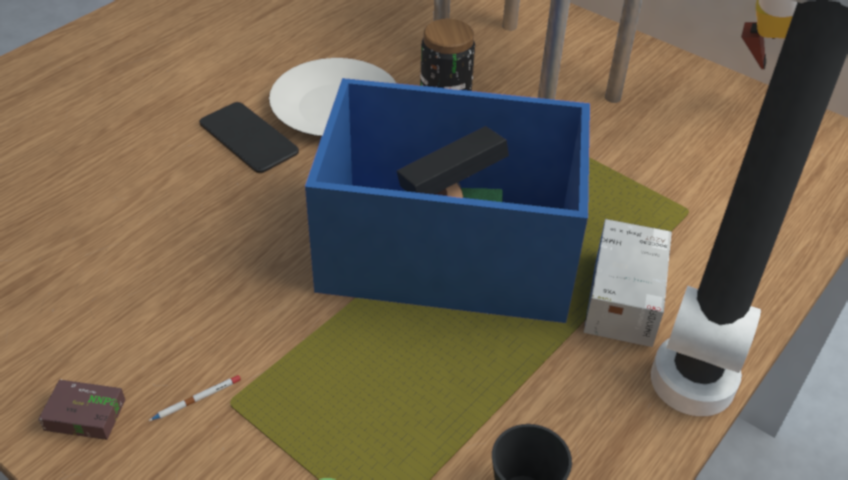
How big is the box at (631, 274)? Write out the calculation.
Physical size: about 14.1 cm
Opposite edges: (620, 339), (640, 226)
Size in the image = sqrt((640 - 620)^2 + (339 - 226)^2) = 115 px
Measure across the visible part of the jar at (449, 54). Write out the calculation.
Physical size: about 7.3 cm
Opposite edges: (421, 53), (474, 55)
Size in the image = sqrt((474 - 421)^2 + (55 - 53)^2) = 53 px
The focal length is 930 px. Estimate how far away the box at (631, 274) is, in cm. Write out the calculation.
Depth = focal length * physical size / size in the image = 930 * 14.1 / 115 = 114.0 cm
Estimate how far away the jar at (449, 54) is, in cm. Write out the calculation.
Depth = focal length * physical size / size in the image = 930 * 7.3 / 53 = 128.1 cm
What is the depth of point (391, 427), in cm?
97.9
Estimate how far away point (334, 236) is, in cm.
103.7
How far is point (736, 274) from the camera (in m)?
0.90
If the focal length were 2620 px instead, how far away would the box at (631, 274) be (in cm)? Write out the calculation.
Depth = focal length * physical size / size in the image = 2620 * 14.1 / 115 = 321.2 cm
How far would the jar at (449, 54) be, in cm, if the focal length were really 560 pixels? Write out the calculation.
Depth = focal length * physical size / size in the image = 560 * 7.3 / 53 = 77.1 cm
